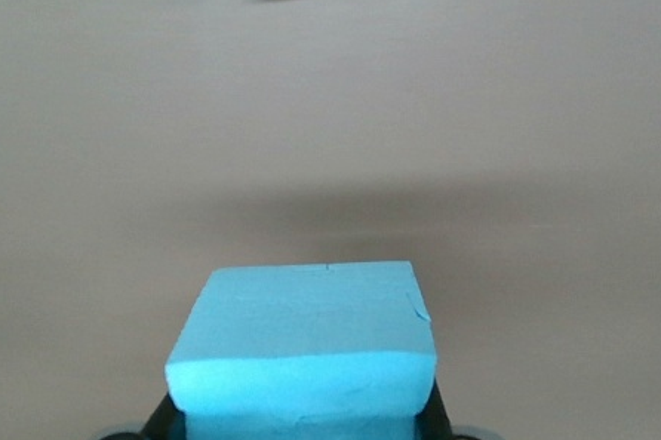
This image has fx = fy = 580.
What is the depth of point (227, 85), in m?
0.353
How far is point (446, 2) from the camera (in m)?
0.345
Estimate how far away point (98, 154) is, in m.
0.360
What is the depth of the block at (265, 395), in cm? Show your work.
Physical size ~ 5.9 cm
Edge pixels: (172, 397), (429, 393)
Size in the image = sqrt((429 - 172)**2 + (397 - 393)**2) = 257 px
Distance from the camera = focal length * physical size / size in the image = 580 * 5.9 / 257 = 13.3 cm
